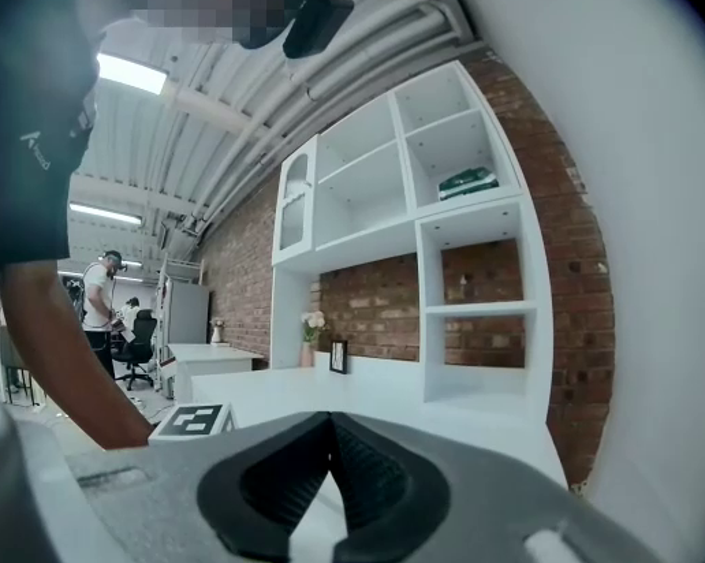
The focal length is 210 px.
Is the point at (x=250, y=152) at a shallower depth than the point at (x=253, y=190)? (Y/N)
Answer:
Y
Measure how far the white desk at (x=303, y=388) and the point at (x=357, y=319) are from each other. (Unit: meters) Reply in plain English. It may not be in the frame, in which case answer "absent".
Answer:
Roughly 0.48 metres in a straight line.
